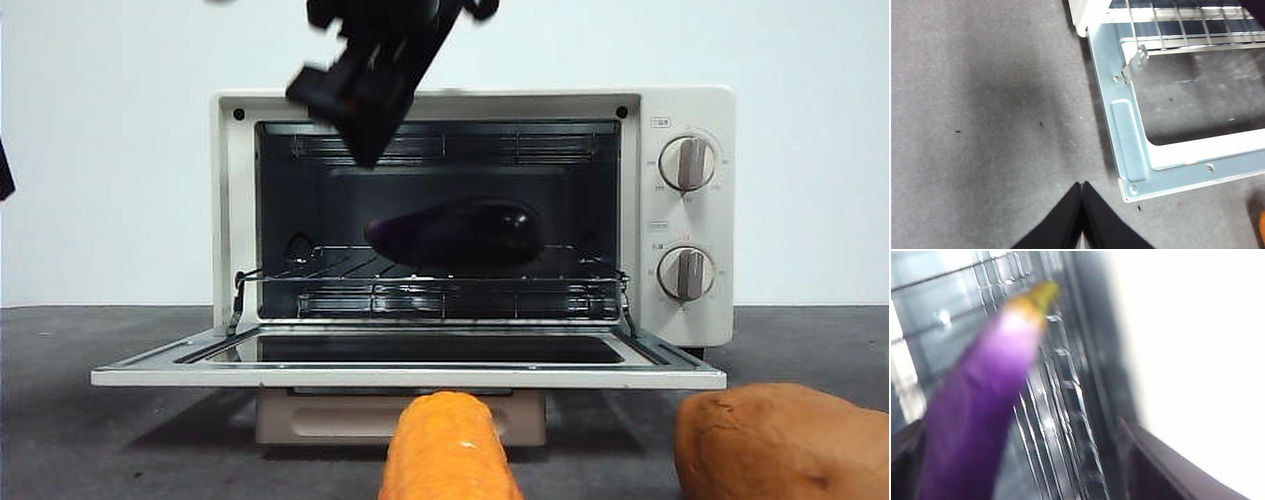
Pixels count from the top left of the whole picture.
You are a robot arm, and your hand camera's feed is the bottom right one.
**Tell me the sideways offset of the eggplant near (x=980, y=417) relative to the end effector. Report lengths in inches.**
About 0.7 in left.

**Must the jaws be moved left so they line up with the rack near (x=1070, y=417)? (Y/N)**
N

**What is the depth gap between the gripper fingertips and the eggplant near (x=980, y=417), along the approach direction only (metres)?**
Roughly 0.050 m.

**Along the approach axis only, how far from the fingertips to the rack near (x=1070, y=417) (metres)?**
The rack near (x=1070, y=417): 0.175 m.

